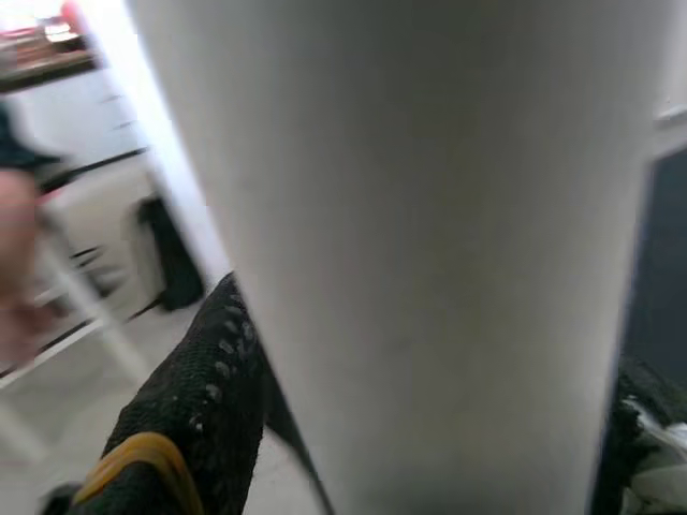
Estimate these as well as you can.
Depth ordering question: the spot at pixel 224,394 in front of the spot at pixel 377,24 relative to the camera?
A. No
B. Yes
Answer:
A
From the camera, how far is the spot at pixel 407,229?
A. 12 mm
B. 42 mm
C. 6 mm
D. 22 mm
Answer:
B
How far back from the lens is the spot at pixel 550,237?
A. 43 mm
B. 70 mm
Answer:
A
